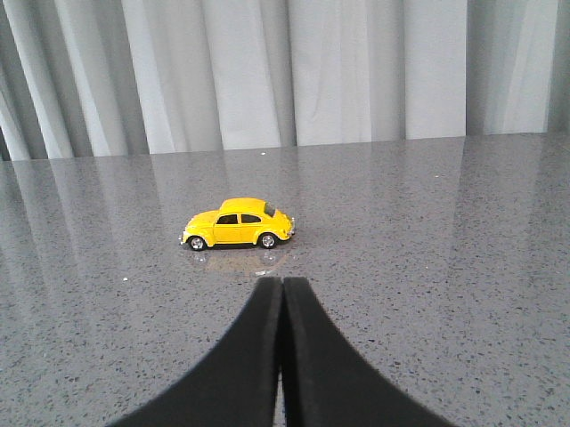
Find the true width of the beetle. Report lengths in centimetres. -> Roughly 4 cm.
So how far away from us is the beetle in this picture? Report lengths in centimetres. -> Roughly 41 cm.
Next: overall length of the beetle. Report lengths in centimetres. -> Roughly 10 cm.
